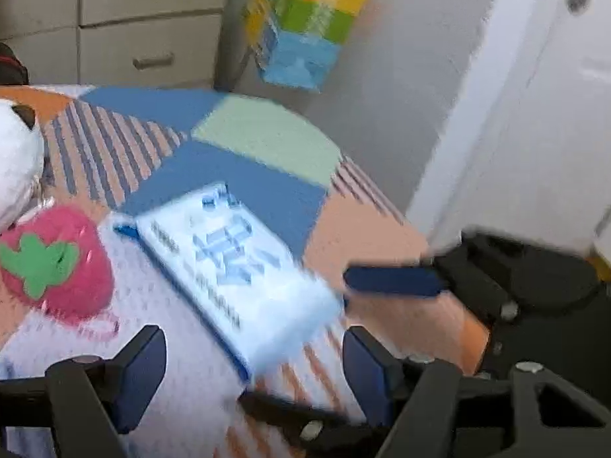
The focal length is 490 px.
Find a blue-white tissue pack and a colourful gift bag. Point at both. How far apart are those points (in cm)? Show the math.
Blue-white tissue pack: pixel (232, 263), depth: about 27.6 cm
Colourful gift bag: pixel (304, 11), depth: about 65.9 cm
Difference in the image plane: about 33.5 cm
Depth difference = 65.9 - 27.6 = 38.3 cm
Distance = sqrt(difference in the image plane^2 + depth difference^2) = sqrt(33.5^2 + 38.3^2) = 50.9 cm
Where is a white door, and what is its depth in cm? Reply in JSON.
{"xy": [608, 11], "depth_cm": 59.5}
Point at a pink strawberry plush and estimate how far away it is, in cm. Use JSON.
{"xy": [57, 263], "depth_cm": 23.2}
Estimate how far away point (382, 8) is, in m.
0.67
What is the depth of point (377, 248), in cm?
34.3
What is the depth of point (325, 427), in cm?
17.2
